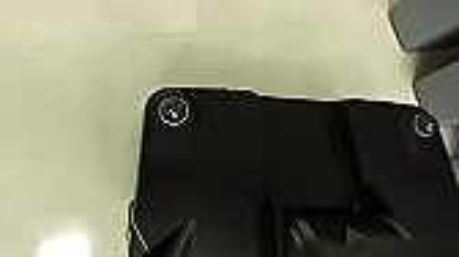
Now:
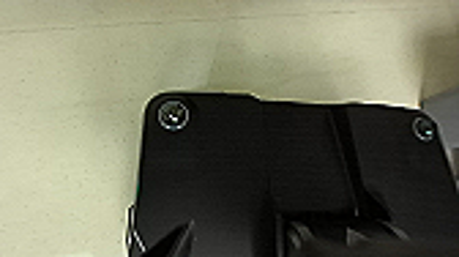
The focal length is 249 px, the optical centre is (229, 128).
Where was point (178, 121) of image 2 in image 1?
[179, 116]
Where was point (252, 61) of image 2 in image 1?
[251, 59]
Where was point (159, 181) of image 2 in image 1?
[159, 178]
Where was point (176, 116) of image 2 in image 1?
[176, 110]
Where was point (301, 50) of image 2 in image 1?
[300, 48]
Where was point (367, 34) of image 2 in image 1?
[365, 32]
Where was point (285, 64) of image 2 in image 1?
[284, 62]
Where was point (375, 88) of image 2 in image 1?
[373, 87]
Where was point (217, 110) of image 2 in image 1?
[217, 106]
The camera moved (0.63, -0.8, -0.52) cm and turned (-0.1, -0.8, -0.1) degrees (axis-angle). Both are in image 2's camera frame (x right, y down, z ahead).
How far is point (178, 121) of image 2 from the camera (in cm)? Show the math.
Match in image 1: (179, 116)
Lens distortion: small
With the camera's turn undone = (179, 116) rotated by (0.1, 0.8, 0.1) degrees = (183, 116)
Disparity in x = 183 - 178 = 5 px, too small to triangulate
Depth by eye ≈ 45.0 cm
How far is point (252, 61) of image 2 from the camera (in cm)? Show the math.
Match in image 1: (251, 59)
Lens distortion: small
With the camera's turn undone = (251, 59) rotated by (0.1, 0.8, 0.1) degrees = (255, 58)
Disparity in x = 255 - 252 = 3 px, too small to triangulate
Depth by eye ≈ 84.0 cm
